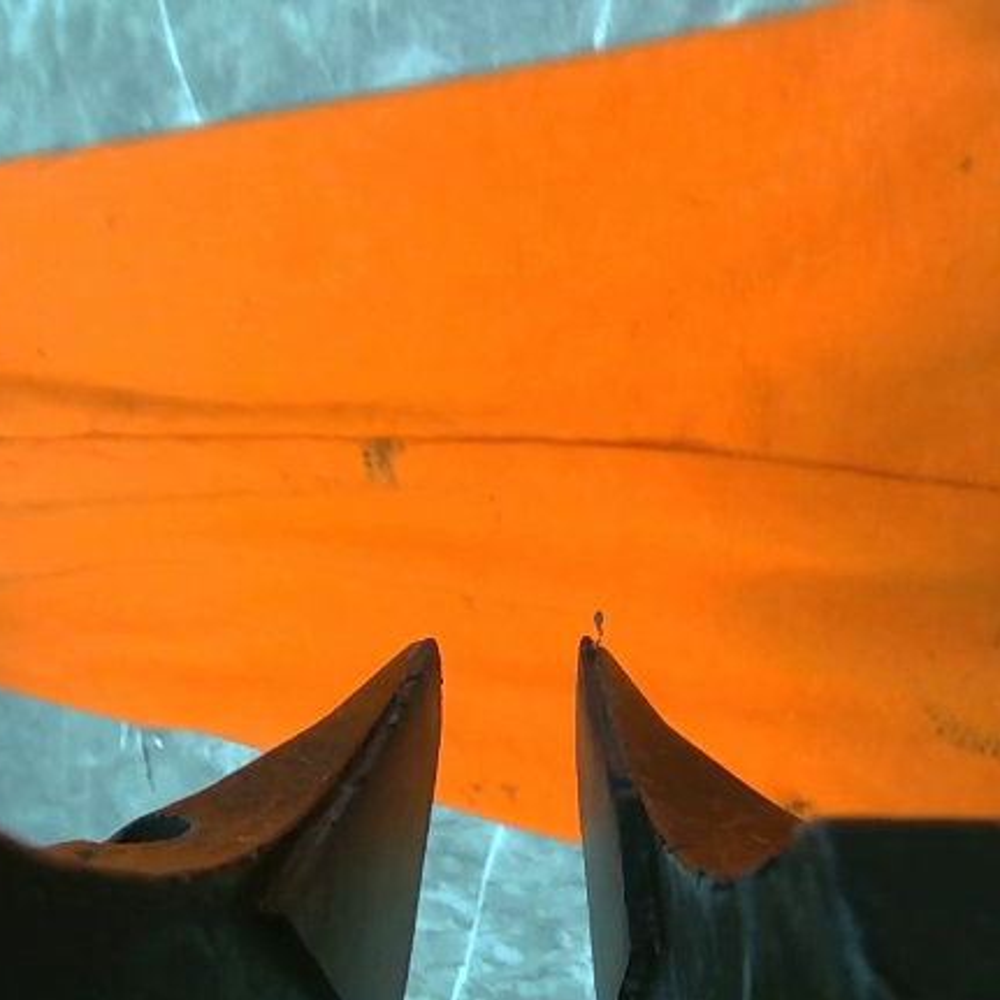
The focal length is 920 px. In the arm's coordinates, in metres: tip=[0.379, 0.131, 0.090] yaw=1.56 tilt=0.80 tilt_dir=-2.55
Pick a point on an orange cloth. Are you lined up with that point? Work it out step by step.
Orange cloth: at (815, 346)
Where the gripper would land, going straight down: (672, 571)
Gap right in the image ≈ 0.028 m
Gap up in the image ≈ 0.050 m
Image right, in the arm's axes = (cos(yaw), sin(yaw)) = (cos(1.56), sin(1.56)) = (0.011, 1.000)
Image up, in the arm's axes = (-sin(yaw), cos(yaw)) = (-1.000, 0.011)
Move = gap right · image right + gap up · image up = 0.028 · (0.011, 1.000) + 0.050 · (-1.000, 0.011) = (-0.050, 0.029) m
New position = tip + move = (0.379, 0.131) + (-0.050, 0.029) = (0.329, 0.160) m
Length of the move = √((-0.050)² + 0.029²) = 0.058 m
Lined up (within 0.02 m)? 0.058 ≥ 0.02, so no
